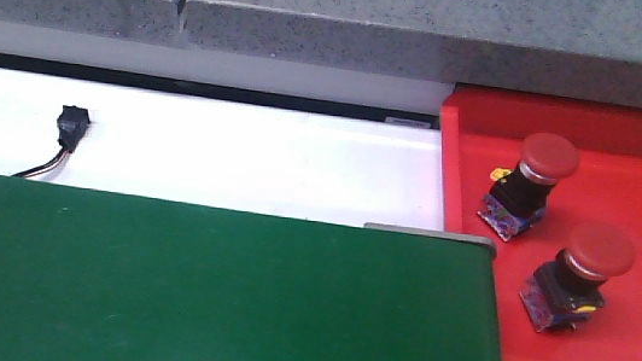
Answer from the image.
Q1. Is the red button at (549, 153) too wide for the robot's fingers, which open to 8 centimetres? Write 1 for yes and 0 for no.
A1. 0

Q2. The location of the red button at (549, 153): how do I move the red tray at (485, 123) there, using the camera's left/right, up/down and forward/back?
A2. right 0.0 centimetres, then down 4.4 centimetres, then back 10.4 centimetres

